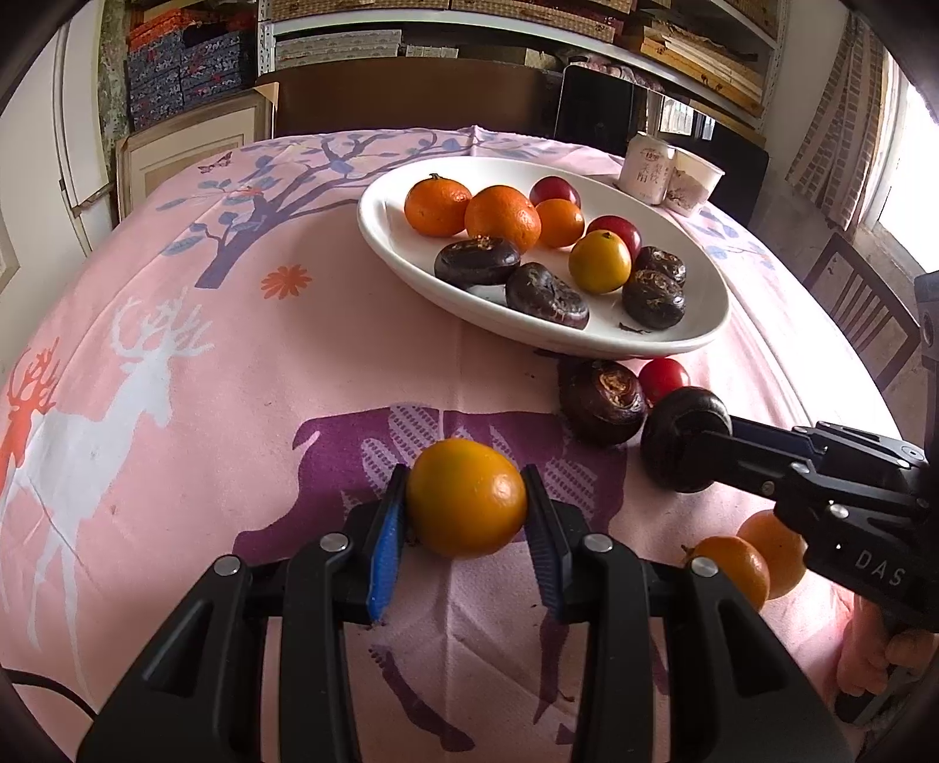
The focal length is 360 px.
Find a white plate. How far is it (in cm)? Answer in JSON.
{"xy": [503, 321], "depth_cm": 13.8}
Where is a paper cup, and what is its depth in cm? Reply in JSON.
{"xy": [692, 184], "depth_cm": 33.9}
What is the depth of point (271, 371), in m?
0.152
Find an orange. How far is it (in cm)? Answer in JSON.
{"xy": [468, 504], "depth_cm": 9.4}
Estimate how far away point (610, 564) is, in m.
0.068
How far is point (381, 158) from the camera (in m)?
0.360
